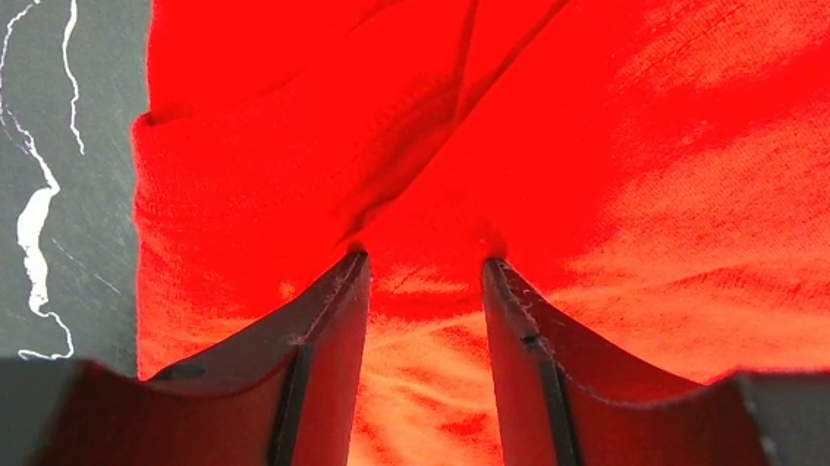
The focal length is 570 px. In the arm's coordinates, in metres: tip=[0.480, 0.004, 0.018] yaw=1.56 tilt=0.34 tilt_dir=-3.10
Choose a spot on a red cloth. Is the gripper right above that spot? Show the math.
Red cloth: at (600, 65)
Going straight down, the gripper lands at: (424, 269)
Error right in the picture ~ 0.034 m
Error up in the picture ~ 0.058 m
Picture right, in the arm's axes = (cos(yaw), sin(yaw)) = (cos(1.56), sin(1.56)) = (0.011, 1.000)
Picture up, in the arm's axes = (-sin(yaw), cos(yaw)) = (-1.000, 0.011)
Move = error right * picture right + error up * picture up = 0.034 * (0.011, 1.000) + 0.058 * (-1.000, 0.011) = (-0.058, 0.035) m
New position = tip + move = (0.480, 0.004) + (-0.058, 0.035) = (0.422, 0.039) m
Distance to move = sqrt((-0.058)**2 + 0.035**2) = 0.068 m
Lined up (within 0.02 m)? 0.068 >= 0.02, so no
